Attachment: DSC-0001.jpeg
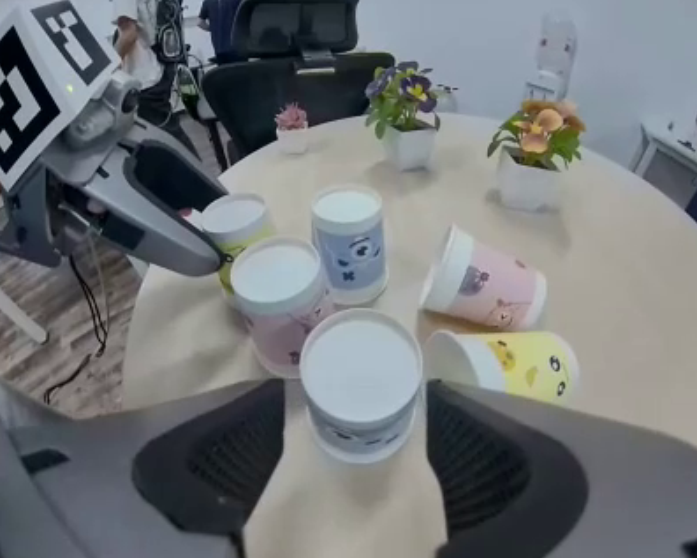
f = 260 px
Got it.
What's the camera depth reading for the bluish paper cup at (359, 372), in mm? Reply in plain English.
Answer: The depth is 108 mm.
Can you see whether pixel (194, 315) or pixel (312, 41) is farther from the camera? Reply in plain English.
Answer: Pixel (312, 41) is further.
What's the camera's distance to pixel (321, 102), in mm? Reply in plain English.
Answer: I'd say 640 mm.
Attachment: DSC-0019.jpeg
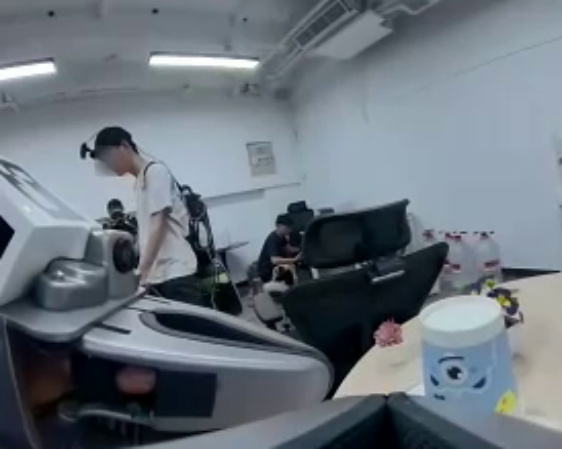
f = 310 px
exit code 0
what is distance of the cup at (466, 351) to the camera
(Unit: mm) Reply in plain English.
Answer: It's about 139 mm away.
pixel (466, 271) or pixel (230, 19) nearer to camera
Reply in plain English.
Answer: Pixel (466, 271) is nearer the lens.
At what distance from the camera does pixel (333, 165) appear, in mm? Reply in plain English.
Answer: I'd estimate 4565 mm.
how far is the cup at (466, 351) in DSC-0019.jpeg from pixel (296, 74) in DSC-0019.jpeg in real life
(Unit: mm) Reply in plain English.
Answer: Around 5402 mm, point to point.
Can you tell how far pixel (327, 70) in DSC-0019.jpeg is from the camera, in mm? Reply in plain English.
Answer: Approximately 4374 mm.
